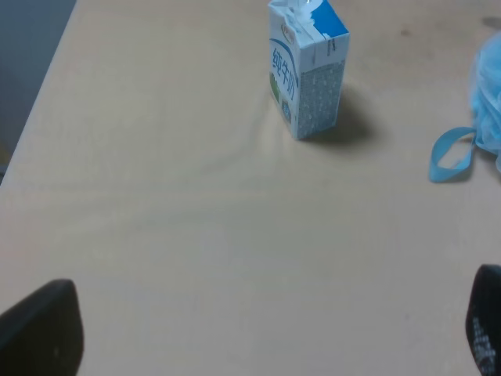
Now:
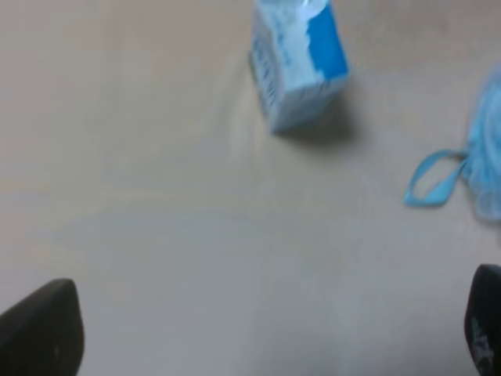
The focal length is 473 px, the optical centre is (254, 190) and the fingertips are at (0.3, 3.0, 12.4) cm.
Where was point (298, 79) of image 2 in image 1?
[309, 40]
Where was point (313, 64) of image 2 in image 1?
[319, 32]
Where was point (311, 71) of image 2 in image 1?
[318, 35]
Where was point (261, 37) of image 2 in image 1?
[277, 39]
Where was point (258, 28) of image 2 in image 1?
[273, 32]
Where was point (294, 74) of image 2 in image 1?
[305, 38]
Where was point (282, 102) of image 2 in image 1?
[299, 70]
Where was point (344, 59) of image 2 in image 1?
[344, 27]
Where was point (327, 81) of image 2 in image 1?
[332, 38]
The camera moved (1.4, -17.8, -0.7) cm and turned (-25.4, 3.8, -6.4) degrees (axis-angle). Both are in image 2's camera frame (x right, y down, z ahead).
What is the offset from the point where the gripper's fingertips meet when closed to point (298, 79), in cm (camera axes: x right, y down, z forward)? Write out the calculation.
Match in image 1: (309, 40)
Lens distortion: small
With the camera's turn undone = (309, 40) rotated by (25.4, -3.8, 6.4) degrees = (324, -239)
Parallax in y = -239 - 79 = -318 px
Pixels from centre = -239 - 190 = -429 px
Depth = (focal length * move down - pixels from centre * move ahead) / parallax = (473 * (-17.8) - (-429) * (-0.7)) / (-318) = (-8419.4 - 300.3) / (-318) = -8719.7 / (-318) = 27.4 cm
Right of the camera = (x - centre x) * depth / focal length = (298 - 254) * 27.4 / 473 = 2.5 cm
Down from the camera = (y - centre y) * depth / focal length = (79 - 190) * 27.4 / 473 = -6.4 cm
Offset = (right, down, depth) - fingertips = (2.5, -6.4, 27.4) - (0.3, 3.0, 12.4) = (2.2, -9.4, 15.0) cm
Between the fingers? no
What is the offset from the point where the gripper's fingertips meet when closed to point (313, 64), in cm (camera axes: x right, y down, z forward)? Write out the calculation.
Match in image 1: (319, 32)
Lens distortion: small
With the camera's turn undone = (319, 32) rotated by (25.4, -3.8, 6.4) degrees = (338, -250)
Parallax in y = -250 - 64 = -314 px
Pixels from centre = -250 - 190 = -440 px
Depth = (focal length * move down - pixels from centre * move ahead) / parallax = (473 * (-17.8) - (-440) * (-0.7)) / (-314) = (-8419.4 - 308) / (-314) = -8727.4 / (-314) = 27.8 cm
Right of the camera = (x - centre x) * depth / focal length = (313 - 254) * 27.8 / 473 = 3.5 cm
Down from the camera = (y - centre y) * depth / focal length = (64 - 190) * 27.8 / 473 = -7.4 cm
Offset = (right, down, depth) - fingertips = (3.5, -7.4, 27.8) - (0.3, 3.0, 12.4) = (3.2, -10.4, 15.4) cm
Between the fingers? no
